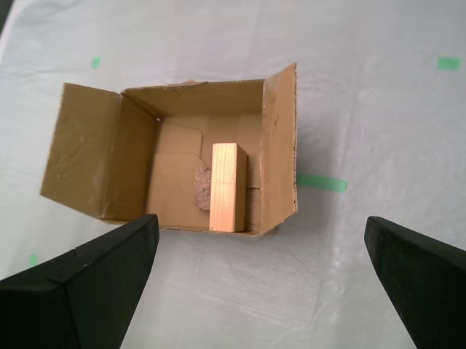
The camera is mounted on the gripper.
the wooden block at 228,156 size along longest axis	11.7 cm
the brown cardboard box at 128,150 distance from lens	42.9 cm
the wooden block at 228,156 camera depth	38.4 cm
